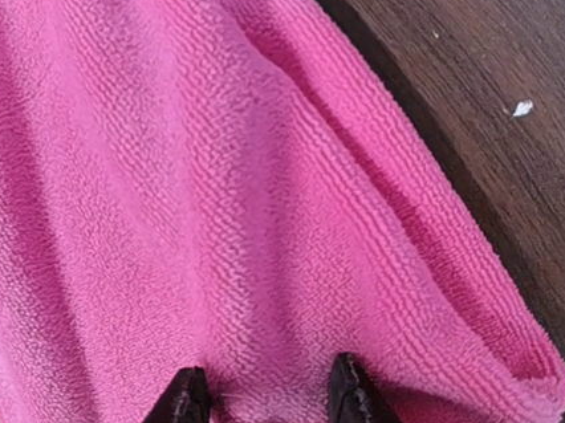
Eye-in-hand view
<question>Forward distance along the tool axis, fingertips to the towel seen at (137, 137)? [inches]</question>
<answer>It's 1.0 in.</answer>
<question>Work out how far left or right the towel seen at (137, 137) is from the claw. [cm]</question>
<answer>It comes to 2.9 cm to the left.</answer>
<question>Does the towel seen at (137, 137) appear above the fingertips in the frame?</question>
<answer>Yes.</answer>
